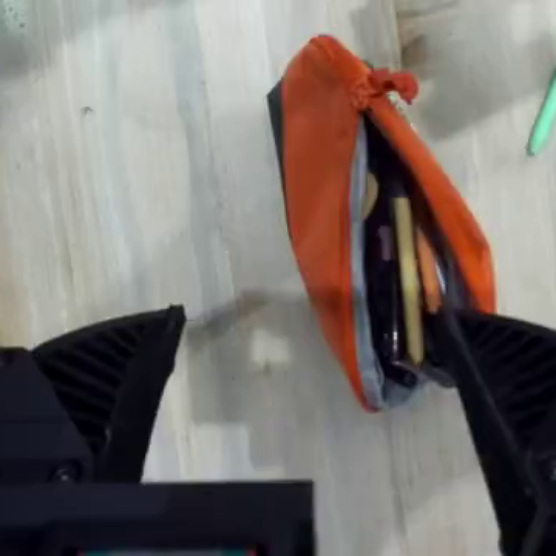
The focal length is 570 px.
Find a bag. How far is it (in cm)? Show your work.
Position in the image: (386, 238)
Opposite edges: (309, 42), (442, 384)
Apparent size = sqrt((442 - 309)^2 + (384 - 42)^2) = 367 px
Actual size ≈ 22.5 cm
Depth = focal length * actual size / apparent size = 570 * 22.5 / 367 = 34.9 cm
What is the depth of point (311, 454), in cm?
39.9
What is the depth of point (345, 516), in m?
0.399
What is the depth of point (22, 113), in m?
0.395
